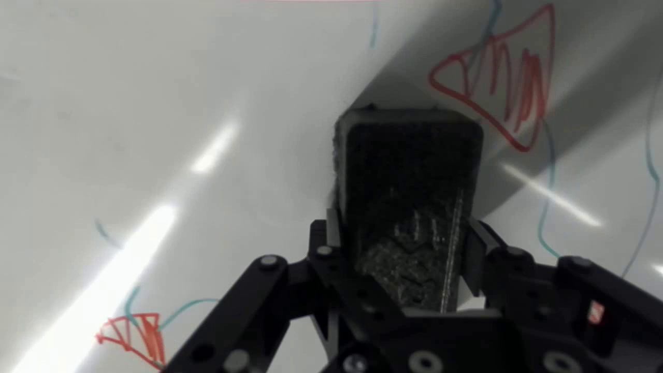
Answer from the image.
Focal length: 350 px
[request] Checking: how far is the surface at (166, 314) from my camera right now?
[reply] About 18.6 centimetres
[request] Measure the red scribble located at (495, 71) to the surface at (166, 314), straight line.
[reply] About 19.5 centimetres
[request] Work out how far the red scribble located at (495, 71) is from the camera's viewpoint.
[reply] About 14.4 centimetres
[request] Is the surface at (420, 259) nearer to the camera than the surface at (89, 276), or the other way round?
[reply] The surface at (420, 259)
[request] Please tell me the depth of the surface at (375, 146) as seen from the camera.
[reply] About 12.9 centimetres
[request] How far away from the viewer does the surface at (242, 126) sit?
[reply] About 14.9 centimetres
